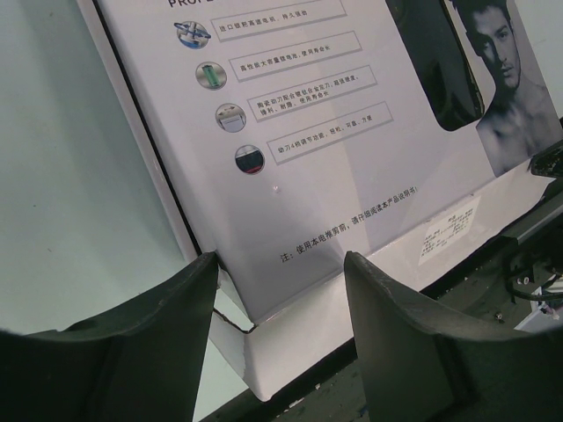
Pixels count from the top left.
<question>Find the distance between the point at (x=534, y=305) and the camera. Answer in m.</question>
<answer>0.453 metres.</answer>
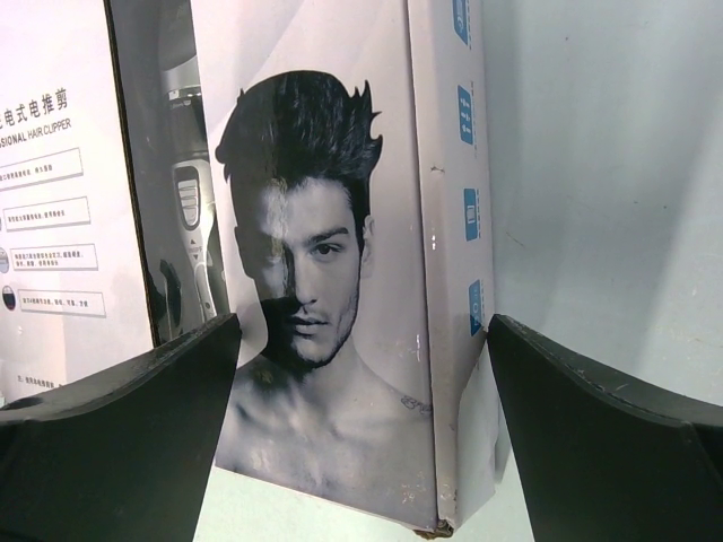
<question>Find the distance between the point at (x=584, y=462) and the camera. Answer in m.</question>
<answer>0.084 metres.</answer>
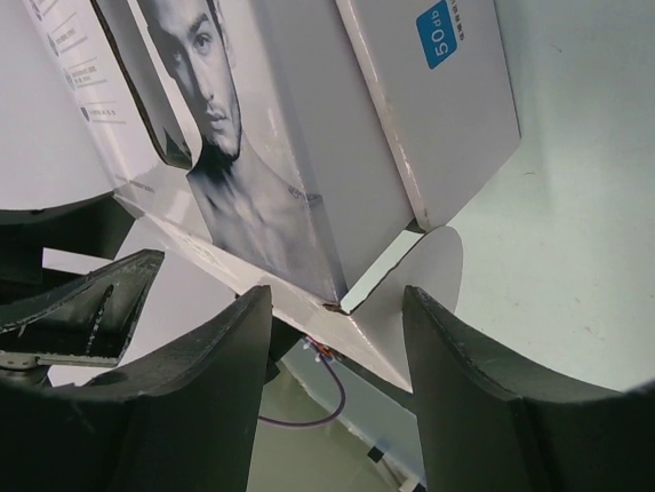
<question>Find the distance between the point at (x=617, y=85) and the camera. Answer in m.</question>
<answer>0.144 metres.</answer>
